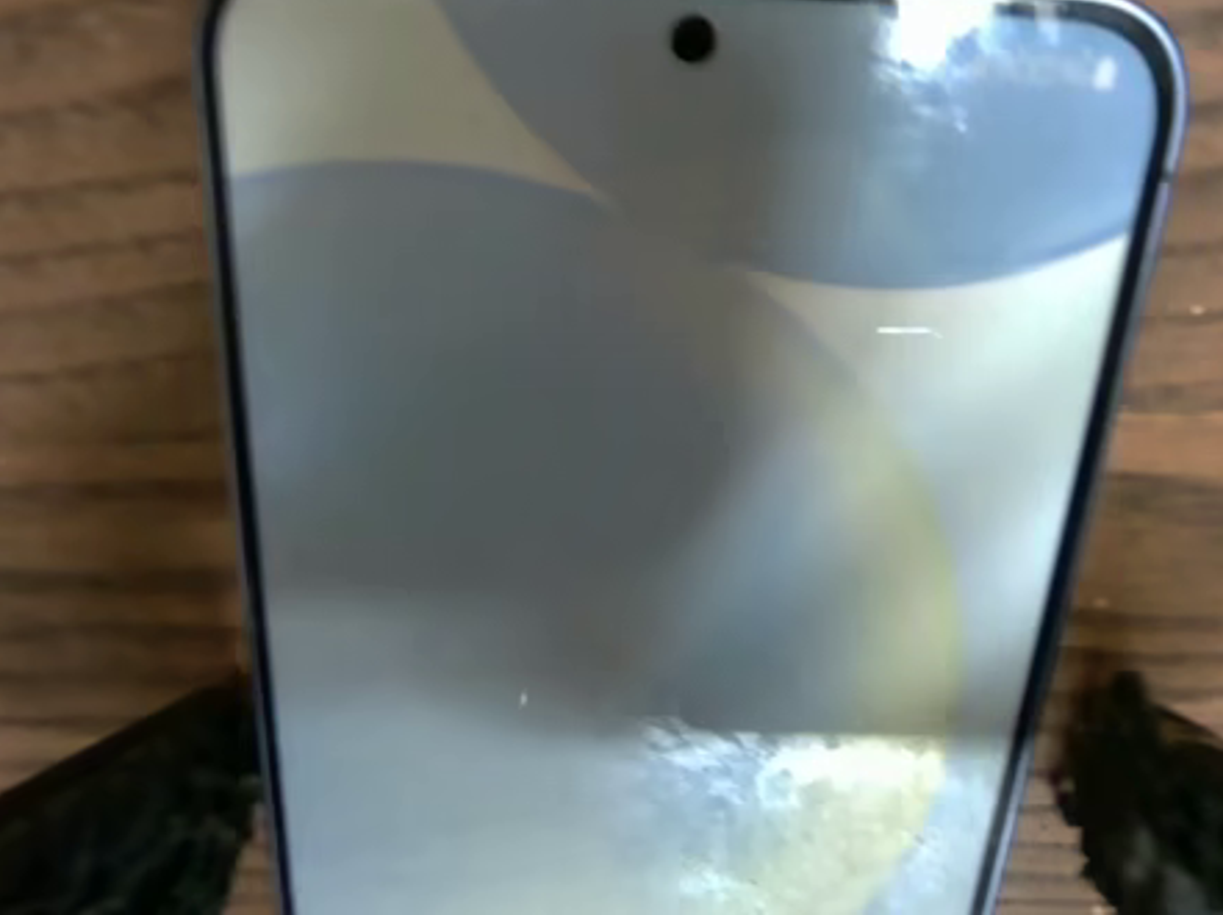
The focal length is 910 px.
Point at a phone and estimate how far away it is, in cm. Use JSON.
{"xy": [689, 231], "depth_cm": 8.0}
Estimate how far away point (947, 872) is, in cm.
10.1
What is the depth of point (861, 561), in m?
0.09
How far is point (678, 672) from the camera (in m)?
0.09
